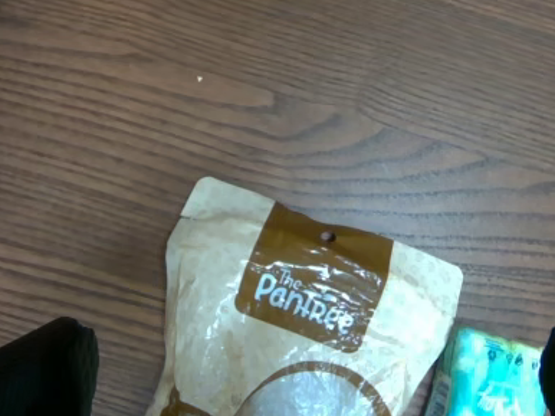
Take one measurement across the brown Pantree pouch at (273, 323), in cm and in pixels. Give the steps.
Actual size ~ 14.1 cm
Opposite edges: (167, 307), (442, 350)
Apparent size = sqrt((442 - 167)**2 + (350 - 307)**2) = 278 px
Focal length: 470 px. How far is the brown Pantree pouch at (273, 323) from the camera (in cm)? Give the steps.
Depth = focal length * actual size / apparent size = 470 * 14.1 / 278 = 23.8 cm
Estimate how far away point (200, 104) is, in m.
0.267
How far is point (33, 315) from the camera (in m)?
0.240
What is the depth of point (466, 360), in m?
0.233
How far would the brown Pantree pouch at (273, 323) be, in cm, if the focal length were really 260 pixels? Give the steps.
Depth = focal length * actual size / apparent size = 260 * 14.1 / 278 = 13.2 cm
